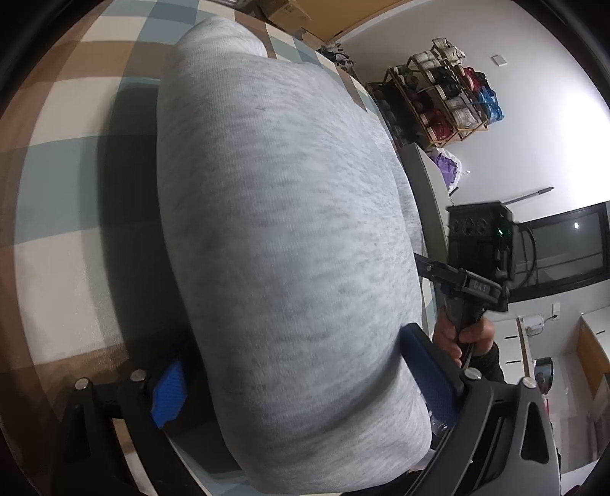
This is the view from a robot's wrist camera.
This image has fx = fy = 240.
Operator: Roughly how far is pixel column 416, row 192 from pixel column 428, row 197 in the actual scene in meters? Digits only.
Robot: 0.029
Operator: What's the extra depth of pixel column 400, row 77 beyond pixel column 416, row 192 in meters? Digits only.
Robot: 0.597
Operator: Can you measure pixel column 423, row 106 to pixel column 400, row 77 in meters? Digits only.
Robot: 0.256
Operator: Compute the depth of pixel column 486, row 212 in camera coordinates. Answer in meters. Digits only.
Robot: 0.182
Operator: What's the z-distance of pixel column 422, row 190 from the camera in meters? Digits only.
Robot: 0.454
Operator: What's the depth to pixel column 463, row 151 in meters? Digits only.
Robot: 1.106
Operator: Tell me the distance between pixel column 422, row 190 and pixel column 463, row 151. Answer in meters. Digits only.
Robot: 1.101
Operator: Compute the depth of pixel column 428, row 197 in camera coordinates. Answer in meters. Digits only.
Robot: 0.450
